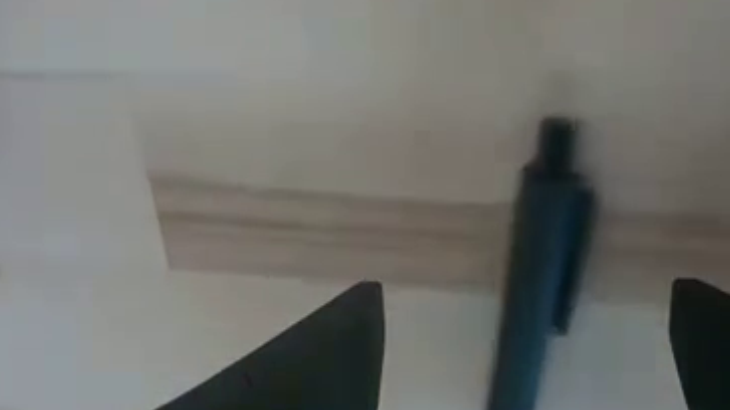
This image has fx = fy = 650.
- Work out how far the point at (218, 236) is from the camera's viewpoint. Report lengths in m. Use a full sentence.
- The camera sees the point at (218, 236) at a depth of 0.15 m.
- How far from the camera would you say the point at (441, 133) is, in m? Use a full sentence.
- Looking through the camera, the point at (441, 133) is about 0.12 m away.
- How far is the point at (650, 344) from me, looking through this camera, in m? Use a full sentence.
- The point at (650, 344) has a depth from the camera of 0.12 m.
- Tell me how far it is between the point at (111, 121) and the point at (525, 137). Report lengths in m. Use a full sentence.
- In the real scene, the point at (111, 121) and the point at (525, 137) are separated by 0.09 m, point to point.
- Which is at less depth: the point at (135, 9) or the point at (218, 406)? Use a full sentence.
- Looking at the point at (135, 9) and the point at (218, 406), the camera sits closer to the point at (218, 406).
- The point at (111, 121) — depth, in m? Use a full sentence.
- The point at (111, 121) is at a depth of 0.15 m.
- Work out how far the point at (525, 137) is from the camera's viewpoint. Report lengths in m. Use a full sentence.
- The point at (525, 137) sits 0.11 m from the camera.
